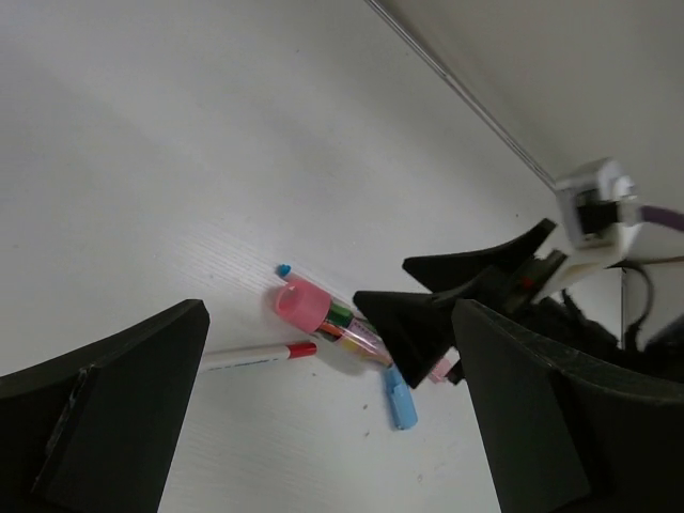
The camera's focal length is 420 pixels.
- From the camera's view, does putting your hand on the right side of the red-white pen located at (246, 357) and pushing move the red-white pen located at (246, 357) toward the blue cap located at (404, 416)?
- No
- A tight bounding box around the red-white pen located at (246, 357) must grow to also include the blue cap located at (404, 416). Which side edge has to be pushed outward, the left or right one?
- Right
